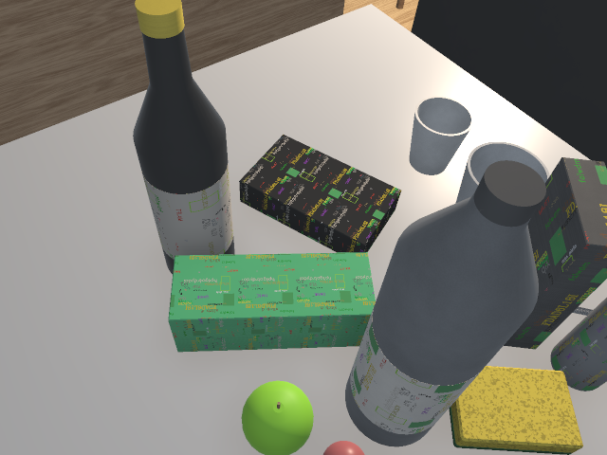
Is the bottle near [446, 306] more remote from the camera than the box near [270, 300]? No
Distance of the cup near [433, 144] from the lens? The camera is 24.9 inches from the cup near [433, 144].
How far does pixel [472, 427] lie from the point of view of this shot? Roughly 18.4 inches.
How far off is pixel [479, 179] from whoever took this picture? It's about 23.5 inches away.
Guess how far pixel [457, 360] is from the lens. Close to 12.7 inches.
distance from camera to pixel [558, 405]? It's about 19.1 inches away.
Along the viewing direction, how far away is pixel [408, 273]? Estimated at 12.0 inches.
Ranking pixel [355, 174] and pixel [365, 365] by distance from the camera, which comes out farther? Pixel [355, 174] is the farther one.
